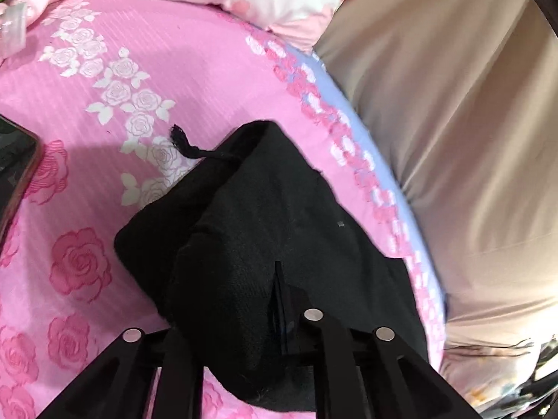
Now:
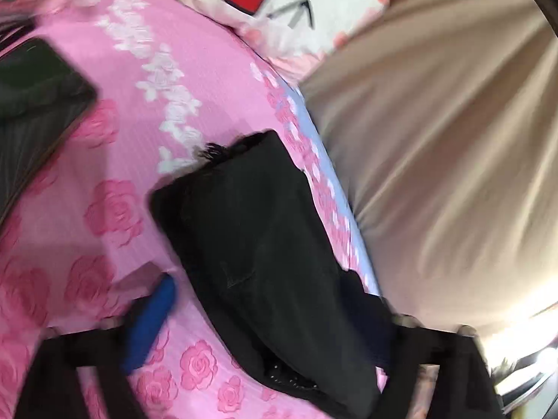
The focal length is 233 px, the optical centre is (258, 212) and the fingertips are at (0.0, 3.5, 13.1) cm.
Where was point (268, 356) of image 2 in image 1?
[290, 380]
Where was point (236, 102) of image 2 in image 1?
[230, 88]
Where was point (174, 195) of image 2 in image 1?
[146, 230]
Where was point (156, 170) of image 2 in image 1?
[120, 204]
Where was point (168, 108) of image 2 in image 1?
[129, 123]
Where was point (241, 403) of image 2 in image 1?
out of view
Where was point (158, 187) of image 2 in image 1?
[124, 223]
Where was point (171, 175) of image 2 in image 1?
[139, 205]
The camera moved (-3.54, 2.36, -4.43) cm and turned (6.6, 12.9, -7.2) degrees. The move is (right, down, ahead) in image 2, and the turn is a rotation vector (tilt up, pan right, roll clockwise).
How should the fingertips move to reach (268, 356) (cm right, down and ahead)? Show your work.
In image 1: (290, 380)
Lens distortion: too large to triangulate
Estimated depth ~ 15.7 cm
Right of the camera ~ 0.7 cm
Down from the camera ~ 11.3 cm
Offset = (right, down, depth) - fingertips = (0.7, 11.3, 15.7) - (0.0, 3.5, 13.1) = (0.7, 7.8, 2.6) cm
Is that point where the fingertips would close? no
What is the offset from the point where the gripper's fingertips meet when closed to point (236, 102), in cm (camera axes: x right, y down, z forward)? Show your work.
In image 1: (230, 88)
Lens distortion: large, but it has little effect on this depth
Without the rotation = (230, 88) rotated by (-6.6, -12.9, 7.2) degrees = (192, 110)
Parallax in x = 192 - 236 = -44 px
Pixels from centre = 192 - 258 = -66 px
Depth = (focal length * move right - pixels from centre * move ahead) / parallax = (233 * (-3.54) - (-66) * (-4.43)) / (-44) = (-824.82 - 292.38) / (-44) = -1117.2 / (-44) = 25.4 cm
Right of the camera ~ -2.6 cm
Down from the camera ~ -13.0 cm
Offset = (right, down, depth) - fingertips = (-2.6, -13.0, 25.4) - (0.0, 3.5, 13.1) = (-2.6, -16.5, 12.3) cm
Is that point where the fingertips would close? no
